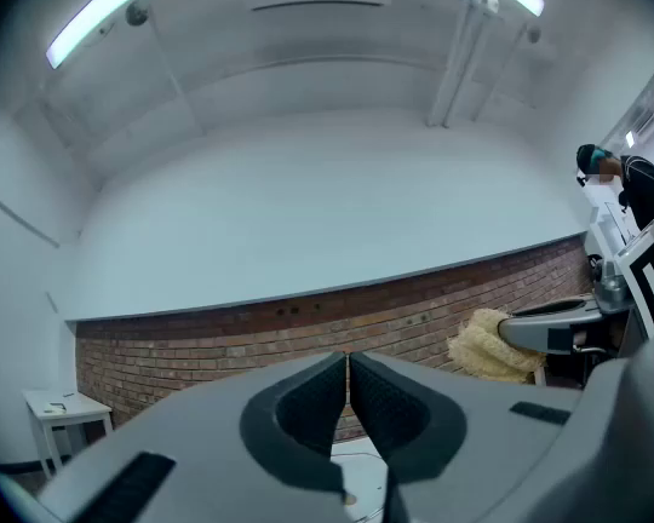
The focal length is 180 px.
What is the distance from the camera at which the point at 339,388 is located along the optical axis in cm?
9.4

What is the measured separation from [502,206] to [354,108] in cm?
153.7

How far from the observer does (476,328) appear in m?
0.147

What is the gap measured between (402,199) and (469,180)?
63.6 centimetres

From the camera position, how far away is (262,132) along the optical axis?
129.3cm

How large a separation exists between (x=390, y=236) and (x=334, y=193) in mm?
399

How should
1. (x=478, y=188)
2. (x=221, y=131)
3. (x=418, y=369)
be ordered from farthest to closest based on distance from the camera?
(x=221, y=131) → (x=478, y=188) → (x=418, y=369)

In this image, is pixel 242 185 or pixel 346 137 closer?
pixel 242 185

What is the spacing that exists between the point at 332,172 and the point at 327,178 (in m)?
0.062

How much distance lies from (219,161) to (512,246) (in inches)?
83.09

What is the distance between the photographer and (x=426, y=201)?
0.959 metres

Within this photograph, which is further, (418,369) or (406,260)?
(406,260)

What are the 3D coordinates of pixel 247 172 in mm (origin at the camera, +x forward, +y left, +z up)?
(1103, 530, 584)

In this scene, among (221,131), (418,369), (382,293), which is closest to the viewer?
(418,369)

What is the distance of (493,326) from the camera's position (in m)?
0.137

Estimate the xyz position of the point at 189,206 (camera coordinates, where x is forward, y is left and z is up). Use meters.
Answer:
(1.031, 0.897, 0.354)

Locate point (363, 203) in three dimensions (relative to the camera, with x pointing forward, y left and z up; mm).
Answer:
(960, -199, 317)

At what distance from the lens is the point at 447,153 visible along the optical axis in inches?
45.62

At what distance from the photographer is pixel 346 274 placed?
0.812 metres

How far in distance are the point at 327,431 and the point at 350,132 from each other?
160.9 cm

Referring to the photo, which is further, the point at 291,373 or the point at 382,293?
the point at 382,293

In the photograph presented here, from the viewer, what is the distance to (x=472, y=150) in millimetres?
1196

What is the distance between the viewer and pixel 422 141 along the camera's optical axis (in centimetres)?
121.2
